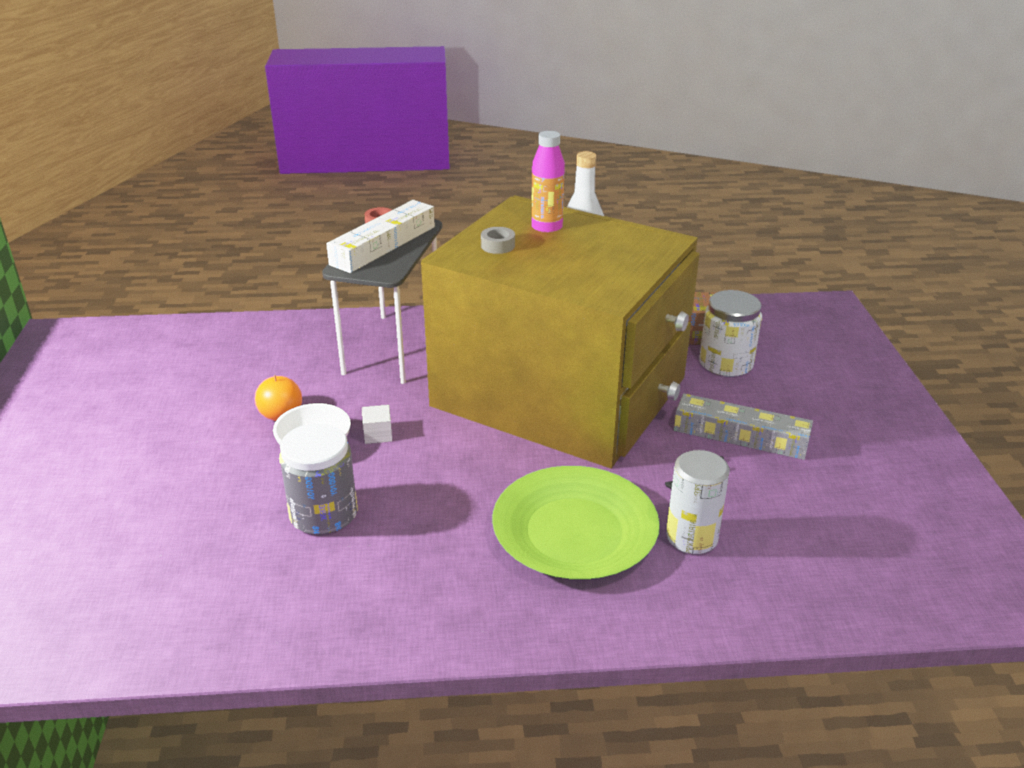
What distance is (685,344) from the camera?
4.899ft

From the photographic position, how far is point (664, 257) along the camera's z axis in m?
1.38

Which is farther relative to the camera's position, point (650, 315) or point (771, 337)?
point (771, 337)

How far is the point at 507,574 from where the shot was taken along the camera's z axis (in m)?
1.21

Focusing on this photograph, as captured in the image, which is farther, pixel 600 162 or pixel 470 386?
pixel 600 162

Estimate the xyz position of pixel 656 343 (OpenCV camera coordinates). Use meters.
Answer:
(0.201, -0.056, 1.357)

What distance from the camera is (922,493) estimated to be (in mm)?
1335

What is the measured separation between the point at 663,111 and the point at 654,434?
3.48m

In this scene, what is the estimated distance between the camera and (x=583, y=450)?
138.6 cm

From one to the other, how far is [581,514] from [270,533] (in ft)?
1.34

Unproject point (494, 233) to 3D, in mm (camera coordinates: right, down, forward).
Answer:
(-25, -218, 1411)

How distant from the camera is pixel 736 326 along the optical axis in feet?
4.96

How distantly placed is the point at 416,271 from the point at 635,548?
257.2cm

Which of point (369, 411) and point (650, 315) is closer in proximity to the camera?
point (650, 315)

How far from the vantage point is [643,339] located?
130.0 centimetres

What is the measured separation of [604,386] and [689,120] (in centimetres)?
356.9

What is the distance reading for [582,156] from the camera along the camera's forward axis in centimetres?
155.0
